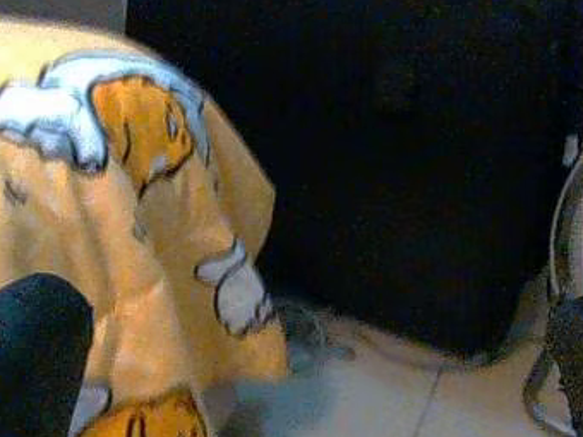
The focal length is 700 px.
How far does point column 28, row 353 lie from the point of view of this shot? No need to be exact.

It's about 8 cm away.

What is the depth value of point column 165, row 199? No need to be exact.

The depth is 68 cm.

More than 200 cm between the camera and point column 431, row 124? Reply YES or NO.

NO

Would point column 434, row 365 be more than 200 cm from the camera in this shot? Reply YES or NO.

NO

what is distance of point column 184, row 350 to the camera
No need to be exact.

That's 65 cm.

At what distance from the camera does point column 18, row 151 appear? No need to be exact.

Close to 55 cm.

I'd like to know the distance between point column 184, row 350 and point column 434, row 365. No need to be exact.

Looks like 64 cm.

